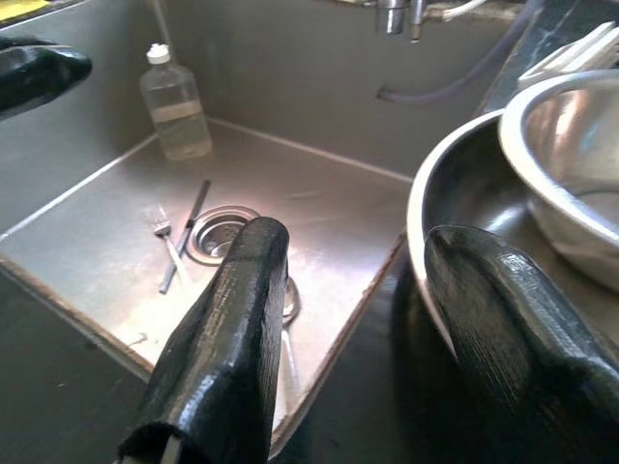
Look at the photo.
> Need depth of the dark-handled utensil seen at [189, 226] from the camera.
20.0 in
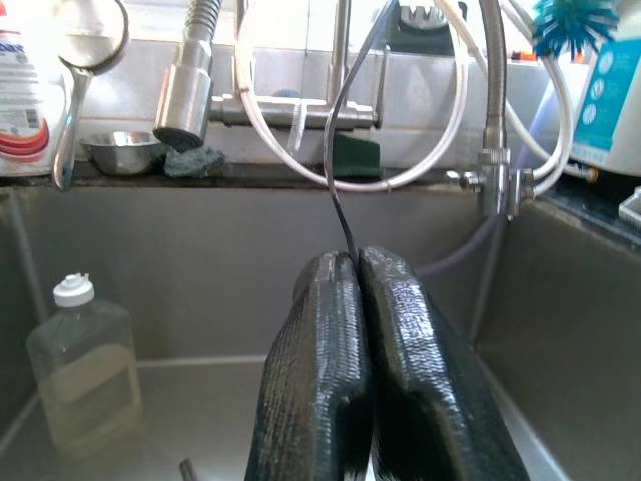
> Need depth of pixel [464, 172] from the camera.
12.1 in
